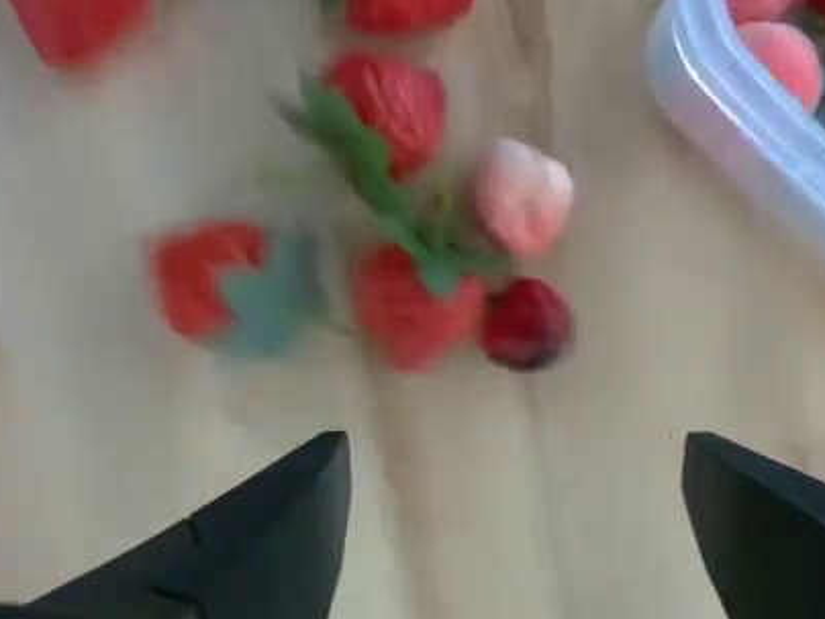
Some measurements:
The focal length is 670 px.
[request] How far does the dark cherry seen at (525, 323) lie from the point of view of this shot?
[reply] Around 17.1 centimetres
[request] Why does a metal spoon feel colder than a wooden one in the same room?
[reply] Metal conducts heat away from your hand faster than wood does.
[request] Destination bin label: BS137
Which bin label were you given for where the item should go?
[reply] The bin label I was given is BS137.
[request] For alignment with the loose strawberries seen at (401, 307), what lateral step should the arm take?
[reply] 2.8 centimetres left
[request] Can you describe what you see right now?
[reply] I see red strawberry-like fruits with some green leaves, a pale pink berry and a dark red one on a light wooden surface, with part of a translucent tub at the top right and my dark gripper fingers at the bottom.
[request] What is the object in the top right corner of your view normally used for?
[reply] It is a container, normally used for holding or storing things such as food.
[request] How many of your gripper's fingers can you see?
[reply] I can see two gripper fingers.
